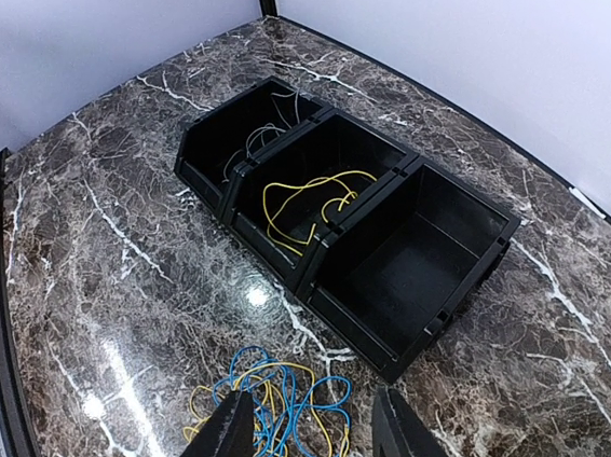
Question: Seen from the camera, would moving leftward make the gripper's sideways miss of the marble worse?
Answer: No

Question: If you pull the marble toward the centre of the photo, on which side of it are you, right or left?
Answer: Right

